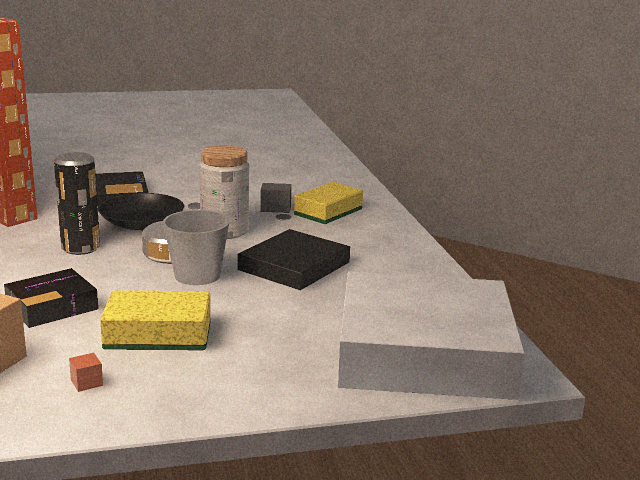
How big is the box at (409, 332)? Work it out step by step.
Physical size ≈ 18.4 cm
Edges: (342, 328), (520, 341)
Apparent size = √((520 - 342)² + (341 - 328)²) = 178 px
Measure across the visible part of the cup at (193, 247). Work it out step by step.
Physical size ≈ 7.1 cm
Edges: (168, 247), (224, 247)
Apparent size = 224 - 168 = 56 px
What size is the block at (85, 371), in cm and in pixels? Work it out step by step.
Physical size ≈ 3.5 cm
Edges: (82, 355), (90, 388)
Apparent size = √((90 - 82)² + (388 - 355)²) = 34 px
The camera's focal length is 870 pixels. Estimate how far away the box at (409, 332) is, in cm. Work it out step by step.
Depth = focal length · physical size / apparent size = 870 · 18.4 / 178 = 89.9 cm
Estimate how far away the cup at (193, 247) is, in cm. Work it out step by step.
Depth = focal length · physical size / apparent size = 870 · 7.1 / 56 = 110.3 cm
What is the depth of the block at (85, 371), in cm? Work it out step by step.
Depth = focal length · physical size / apparent size = 870 · 3.5 / 34 = 89.6 cm
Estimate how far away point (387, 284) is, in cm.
101.0
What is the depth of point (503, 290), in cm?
100.5
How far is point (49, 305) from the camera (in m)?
1.006
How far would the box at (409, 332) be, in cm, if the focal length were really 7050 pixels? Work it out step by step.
Depth = focal length · physical size / apparent size = 7050 · 18.4 / 178 = 728.8 cm
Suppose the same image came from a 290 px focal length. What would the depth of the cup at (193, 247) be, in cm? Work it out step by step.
Depth = focal length · physical size / apparent size = 290 · 7.1 / 56 = 36.8 cm
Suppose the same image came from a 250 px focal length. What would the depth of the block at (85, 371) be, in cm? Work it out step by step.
Depth = focal length · physical size / apparent size = 250 · 3.5 / 34 = 25.7 cm
